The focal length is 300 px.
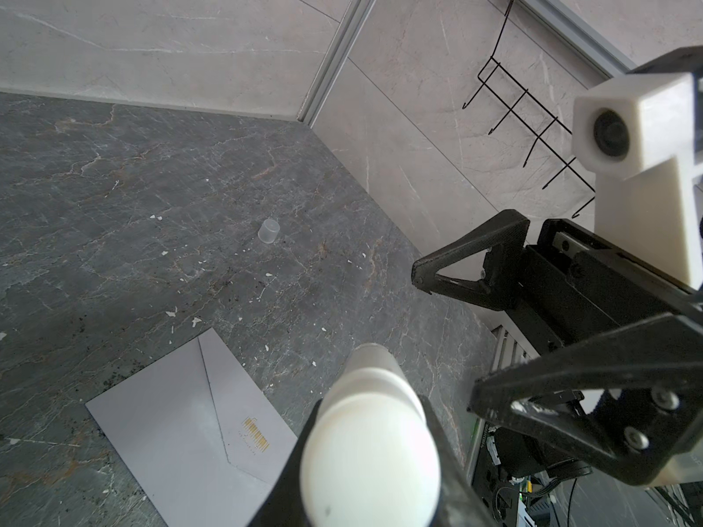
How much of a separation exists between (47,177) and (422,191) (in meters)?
0.637

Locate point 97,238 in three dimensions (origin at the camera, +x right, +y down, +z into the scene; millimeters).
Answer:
(-268, -26, 332)

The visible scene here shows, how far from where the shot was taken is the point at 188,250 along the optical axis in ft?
1.249

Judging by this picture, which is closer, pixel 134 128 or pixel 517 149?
pixel 134 128

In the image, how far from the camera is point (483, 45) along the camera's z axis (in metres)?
0.556

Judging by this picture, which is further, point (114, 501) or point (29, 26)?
point (29, 26)

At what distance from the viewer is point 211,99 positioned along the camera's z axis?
59.3cm

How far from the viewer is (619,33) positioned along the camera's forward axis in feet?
1.458

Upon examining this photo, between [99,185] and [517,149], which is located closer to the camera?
[99,185]

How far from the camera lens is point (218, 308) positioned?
35.6 centimetres

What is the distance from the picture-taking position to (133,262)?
336 millimetres

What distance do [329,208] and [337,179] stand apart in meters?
0.117

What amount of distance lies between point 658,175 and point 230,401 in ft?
1.146

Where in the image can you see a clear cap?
(269, 231)

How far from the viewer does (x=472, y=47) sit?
22.38 inches

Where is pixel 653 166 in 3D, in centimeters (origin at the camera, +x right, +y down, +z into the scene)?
(12.1, -3.6, 10.7)

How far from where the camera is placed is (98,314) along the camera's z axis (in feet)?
0.962

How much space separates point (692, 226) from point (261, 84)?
0.727 meters
